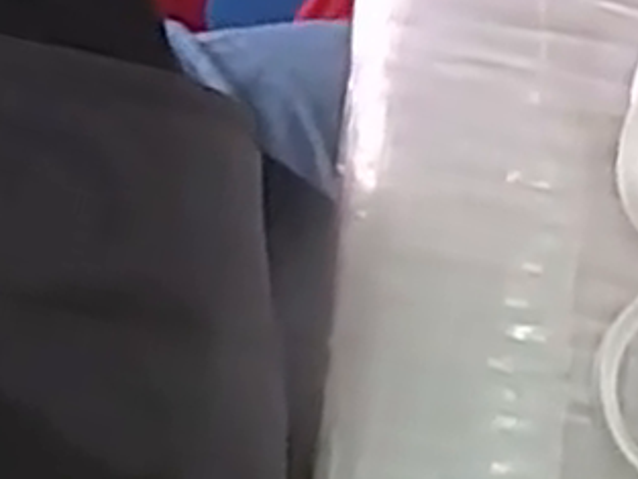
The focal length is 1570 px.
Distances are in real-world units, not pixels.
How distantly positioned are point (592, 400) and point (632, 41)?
94 millimetres

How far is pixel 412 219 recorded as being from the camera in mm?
400

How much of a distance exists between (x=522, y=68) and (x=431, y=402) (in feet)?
0.292

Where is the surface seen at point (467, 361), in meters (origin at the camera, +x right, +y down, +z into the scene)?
(0.036, 0.030, 0.387)

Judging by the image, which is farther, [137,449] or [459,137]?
[459,137]

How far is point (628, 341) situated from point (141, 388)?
168 millimetres

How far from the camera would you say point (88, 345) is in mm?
239

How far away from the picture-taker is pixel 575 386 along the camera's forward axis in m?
0.384

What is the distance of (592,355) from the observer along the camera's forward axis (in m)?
0.385

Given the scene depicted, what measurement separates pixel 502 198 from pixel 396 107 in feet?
0.121

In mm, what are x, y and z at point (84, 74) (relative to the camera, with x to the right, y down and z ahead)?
(-37, -26, 245)

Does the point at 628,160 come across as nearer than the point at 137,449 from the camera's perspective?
No

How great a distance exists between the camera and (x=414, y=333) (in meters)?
0.391

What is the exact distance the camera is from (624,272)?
0.390m

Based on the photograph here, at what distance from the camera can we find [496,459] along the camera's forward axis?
0.382 meters

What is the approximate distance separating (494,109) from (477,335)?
0.193ft

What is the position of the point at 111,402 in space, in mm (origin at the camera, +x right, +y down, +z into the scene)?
(-32, 25, 242)

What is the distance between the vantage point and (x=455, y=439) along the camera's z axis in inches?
15.12

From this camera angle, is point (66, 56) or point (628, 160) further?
point (628, 160)

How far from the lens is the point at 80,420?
0.235 m

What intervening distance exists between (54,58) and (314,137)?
34.1 centimetres
